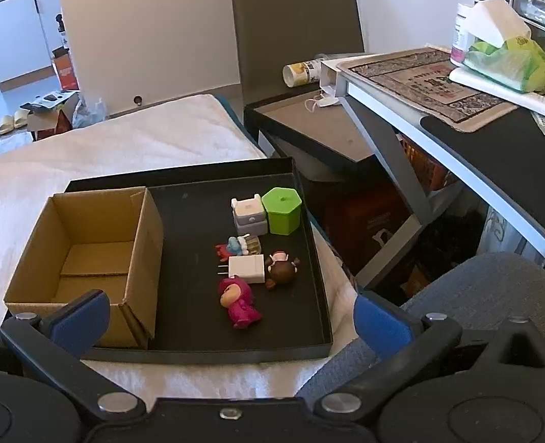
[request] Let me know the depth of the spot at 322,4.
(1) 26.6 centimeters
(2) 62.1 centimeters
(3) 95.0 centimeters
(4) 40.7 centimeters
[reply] 3
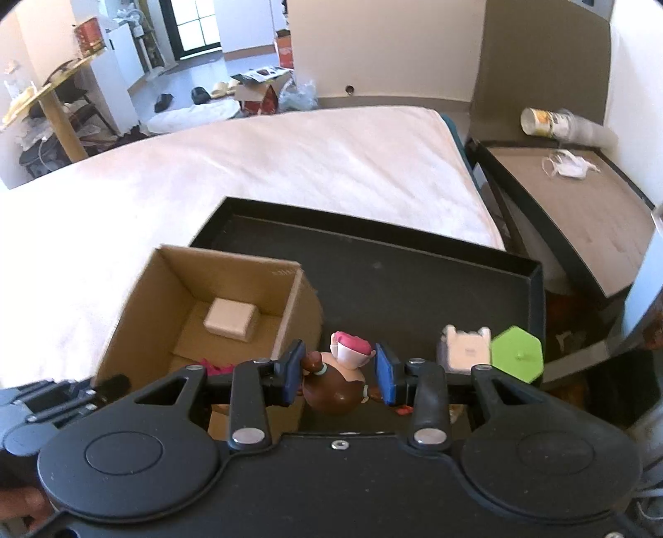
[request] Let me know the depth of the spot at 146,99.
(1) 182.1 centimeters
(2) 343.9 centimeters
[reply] 1
